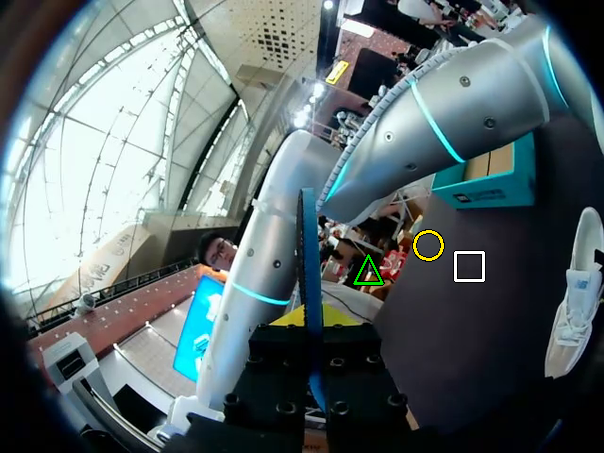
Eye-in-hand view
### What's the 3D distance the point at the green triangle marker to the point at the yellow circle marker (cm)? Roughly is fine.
roughly 172 centimeters

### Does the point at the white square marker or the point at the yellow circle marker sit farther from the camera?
the point at the yellow circle marker

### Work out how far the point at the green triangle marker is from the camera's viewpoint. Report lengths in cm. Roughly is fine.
roughly 238 centimeters

